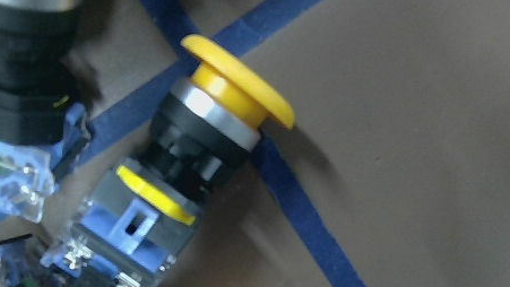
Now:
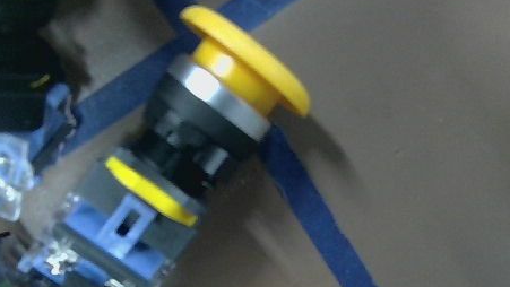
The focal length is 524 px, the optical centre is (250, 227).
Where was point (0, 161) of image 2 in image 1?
[26, 170]
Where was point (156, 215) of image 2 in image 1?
[160, 215]
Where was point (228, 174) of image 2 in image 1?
[223, 180]
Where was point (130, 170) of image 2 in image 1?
[137, 176]
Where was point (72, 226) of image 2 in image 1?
[87, 226]
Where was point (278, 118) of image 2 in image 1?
[269, 130]
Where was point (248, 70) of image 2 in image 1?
[238, 90]
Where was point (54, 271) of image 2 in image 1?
[72, 266]
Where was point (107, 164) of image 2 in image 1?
[118, 172]
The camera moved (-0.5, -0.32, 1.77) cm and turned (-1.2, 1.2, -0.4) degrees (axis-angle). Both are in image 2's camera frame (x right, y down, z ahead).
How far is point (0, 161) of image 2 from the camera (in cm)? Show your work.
In image 1: (26, 170)
Lens distortion: small
Corrected for the turn = (26, 170) rotated by (1.2, -1.2, 0.4) degrees = (13, 157)
Shift in x = 13 - 0 = 13 px
Pixels from centre = 13 - 250 = -237 px
Depth = (focal length * move right - pixels from centre * move ahead) / shift = (524 * (-0.5) - (-237) * 1.77) / 13 = (-262 - (-419.49)) / 13 = 157.49 / 13 = 12.1 cm
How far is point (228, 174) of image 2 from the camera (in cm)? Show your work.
In image 1: (223, 180)
Lens distortion: small
Corrected for the turn = (223, 180) rotated by (1.2, -1.2, 0.4) degrees = (212, 169)
Shift in x = 212 - 228 = -16 px
Pixels from centre = 212 - 250 = -38 px
Depth = (focal length * move right - pixels from centre * move ahead) / shift = (524 * (-0.5) - (-38) * 1.77) / (-16) = (-262 - (-67.26)) / (-16) = -194.74 / (-16) = 12.2 cm
